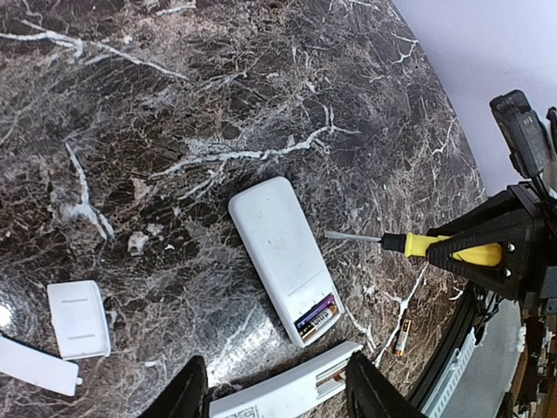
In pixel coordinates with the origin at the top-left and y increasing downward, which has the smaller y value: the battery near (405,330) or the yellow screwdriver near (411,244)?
the yellow screwdriver
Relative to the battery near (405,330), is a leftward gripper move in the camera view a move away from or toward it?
away from
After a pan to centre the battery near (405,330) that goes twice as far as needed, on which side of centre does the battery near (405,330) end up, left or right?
left
